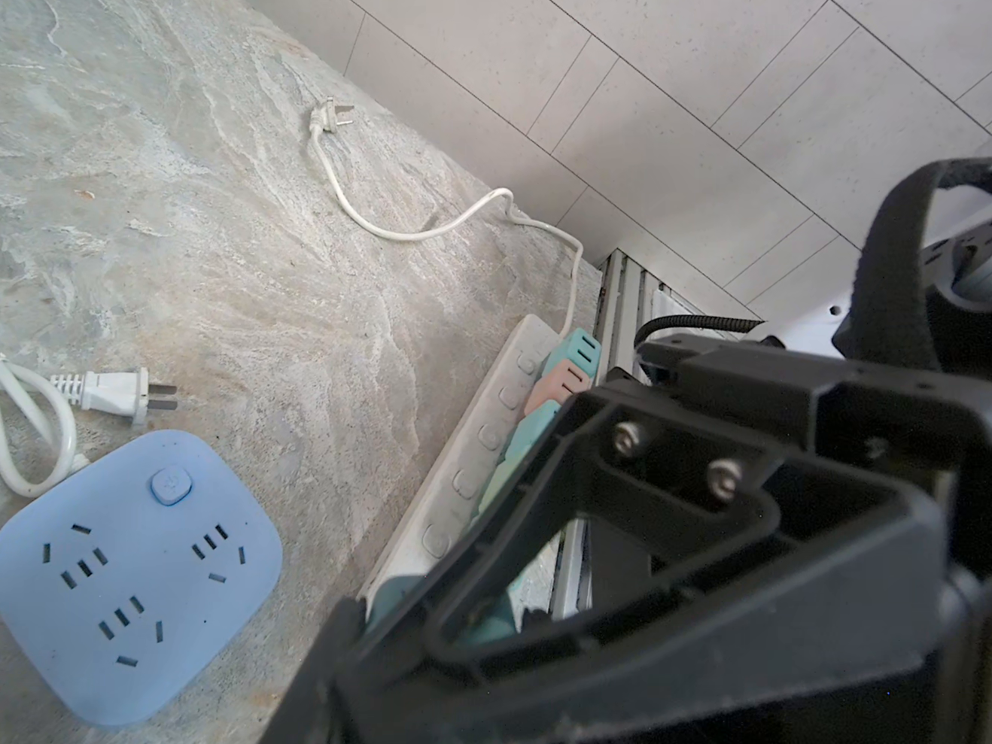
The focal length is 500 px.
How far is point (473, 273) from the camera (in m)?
0.50
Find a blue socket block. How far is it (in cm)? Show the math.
Position in the image: (135, 565)
Endpoints: (62, 482), (209, 661)
Apparent size = √((209 − 62)² + (661 − 482)²) = 232 px
Real size ≈ 9.8 cm
Depth = focal length × real size ÷ apparent size = 500 × 9.8 ÷ 232 = 21.1 cm
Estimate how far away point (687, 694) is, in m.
0.07
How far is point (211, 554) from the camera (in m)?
0.23
